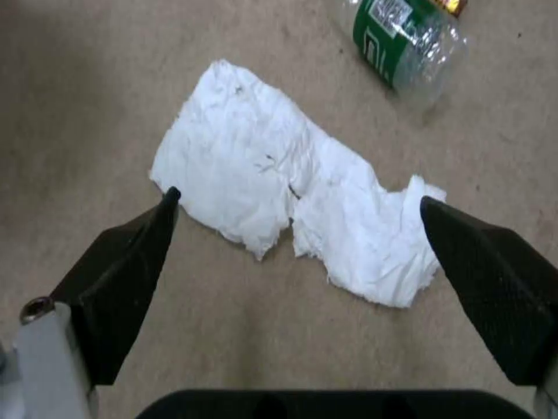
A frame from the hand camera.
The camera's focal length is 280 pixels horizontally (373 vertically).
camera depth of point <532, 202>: 21 centimetres
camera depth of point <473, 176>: 22 centimetres
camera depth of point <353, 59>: 25 centimetres
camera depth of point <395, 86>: 23 centimetres
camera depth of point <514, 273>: 8 centimetres
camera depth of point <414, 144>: 22 centimetres
